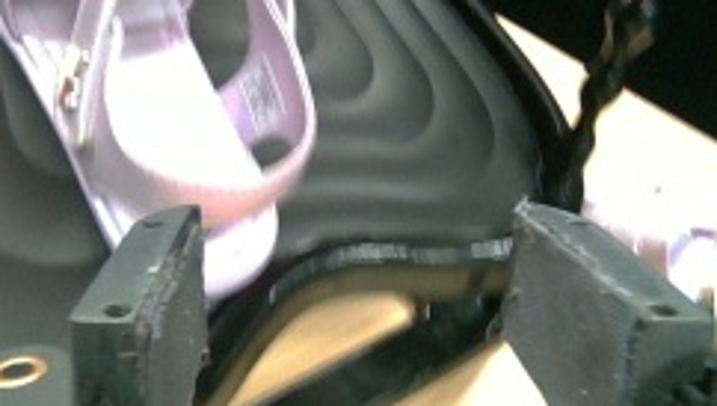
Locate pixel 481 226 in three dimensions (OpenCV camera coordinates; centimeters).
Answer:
(4.6, 0.9, 25.1)

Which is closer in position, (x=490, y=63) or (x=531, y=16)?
(x=490, y=63)

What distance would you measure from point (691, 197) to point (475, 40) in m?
0.17

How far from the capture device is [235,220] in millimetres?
190

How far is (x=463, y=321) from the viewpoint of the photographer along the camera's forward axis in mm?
326

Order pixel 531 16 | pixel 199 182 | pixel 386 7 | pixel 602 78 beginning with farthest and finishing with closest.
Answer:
pixel 531 16 > pixel 386 7 > pixel 602 78 > pixel 199 182

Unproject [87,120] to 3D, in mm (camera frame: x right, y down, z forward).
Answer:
(-80, -24, 182)

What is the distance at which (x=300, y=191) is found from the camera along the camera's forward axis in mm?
225

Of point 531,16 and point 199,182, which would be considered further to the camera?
point 531,16

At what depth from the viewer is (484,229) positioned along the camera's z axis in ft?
0.82

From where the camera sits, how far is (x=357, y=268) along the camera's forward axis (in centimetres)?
21.0

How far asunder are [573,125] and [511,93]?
3.3 centimetres

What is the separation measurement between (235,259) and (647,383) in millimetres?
133

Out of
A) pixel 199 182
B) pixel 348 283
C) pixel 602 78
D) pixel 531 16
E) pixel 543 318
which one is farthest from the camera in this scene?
pixel 531 16

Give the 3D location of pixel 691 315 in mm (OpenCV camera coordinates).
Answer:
(36, 12, 75)

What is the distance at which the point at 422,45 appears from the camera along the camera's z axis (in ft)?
0.91

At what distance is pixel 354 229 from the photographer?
0.740 feet

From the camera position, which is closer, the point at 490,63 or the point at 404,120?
the point at 404,120

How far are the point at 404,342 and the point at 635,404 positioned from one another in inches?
9.37

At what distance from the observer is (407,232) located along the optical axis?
0.24 m

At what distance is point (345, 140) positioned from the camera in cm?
24.5

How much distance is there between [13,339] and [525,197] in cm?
19.3

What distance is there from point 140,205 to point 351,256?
0.225 feet
